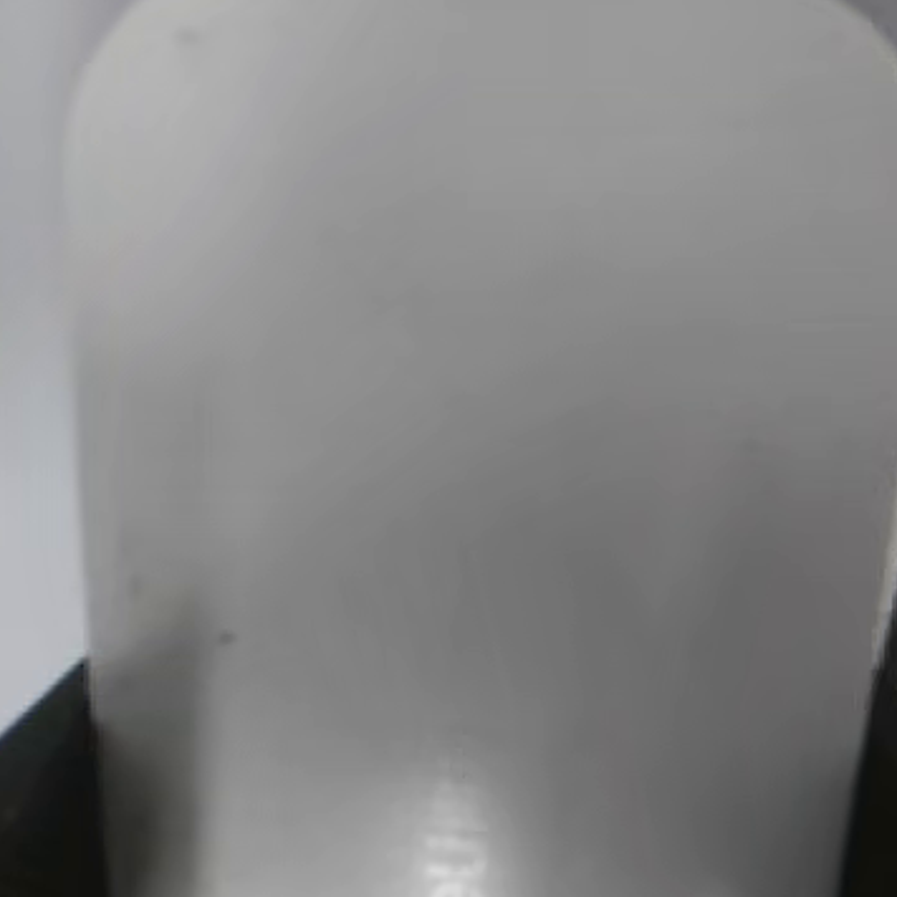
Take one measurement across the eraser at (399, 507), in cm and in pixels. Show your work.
Actual size ~ 5.9 cm
Endpoints: (84, 507), (890, 507)
Size in the image = 890 - 84 = 806 px
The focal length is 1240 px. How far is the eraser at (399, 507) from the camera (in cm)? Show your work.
Distance from the camera = focal length * actual size / size in the image = 1240 * 5.9 / 806 = 9.1 cm
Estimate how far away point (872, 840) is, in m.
0.093
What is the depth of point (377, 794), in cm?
9.6
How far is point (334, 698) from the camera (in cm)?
9.4
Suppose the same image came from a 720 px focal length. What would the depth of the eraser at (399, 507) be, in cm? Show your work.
Distance from the camera = focal length * actual size / size in the image = 720 * 5.9 / 806 = 5.3 cm
